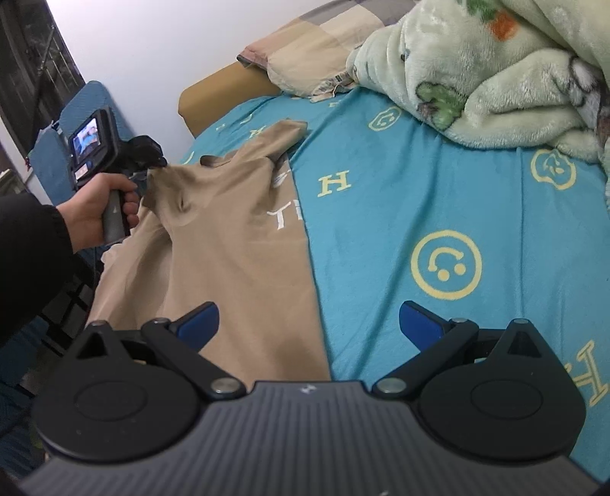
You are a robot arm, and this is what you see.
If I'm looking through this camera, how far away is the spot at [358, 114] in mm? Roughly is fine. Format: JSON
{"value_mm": 540}
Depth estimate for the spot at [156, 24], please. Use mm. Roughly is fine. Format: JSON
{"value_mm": 801}
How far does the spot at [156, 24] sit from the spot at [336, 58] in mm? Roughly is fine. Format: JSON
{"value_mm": 807}
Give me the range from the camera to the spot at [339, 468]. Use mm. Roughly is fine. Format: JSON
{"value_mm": 35}
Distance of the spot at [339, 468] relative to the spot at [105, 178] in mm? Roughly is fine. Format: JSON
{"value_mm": 390}
